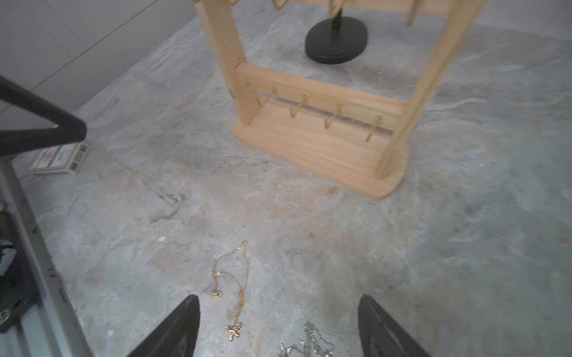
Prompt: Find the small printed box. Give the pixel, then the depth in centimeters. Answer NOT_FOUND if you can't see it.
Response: (59, 156), 37.5 centimeters

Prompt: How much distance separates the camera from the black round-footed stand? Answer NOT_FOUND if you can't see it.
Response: ~37.4 centimeters.

